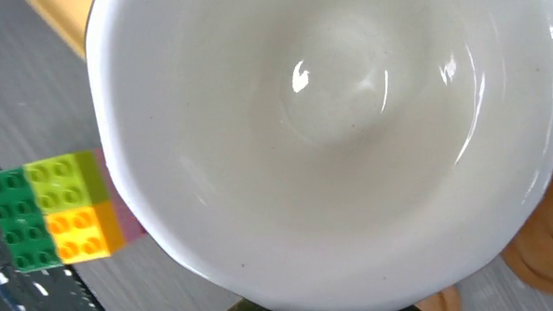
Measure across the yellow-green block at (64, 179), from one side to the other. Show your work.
Physical size ≈ 3.0 cm
Edge pixels: (59, 157), (71, 207)
Size in pixels = √((71 − 59)² + (207 − 157)²) = 51 px
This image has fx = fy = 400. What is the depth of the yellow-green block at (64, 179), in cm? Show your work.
Distance from the camera = focal length × physical size / size in pixels = 400 × 3.0 / 51 = 23.5 cm
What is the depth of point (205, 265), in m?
0.080
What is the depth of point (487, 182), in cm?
7.9
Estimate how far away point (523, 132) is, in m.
0.077
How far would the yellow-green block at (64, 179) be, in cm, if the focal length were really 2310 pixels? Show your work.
Distance from the camera = focal length × physical size / size in pixels = 2310 × 3.0 / 51 = 135.9 cm
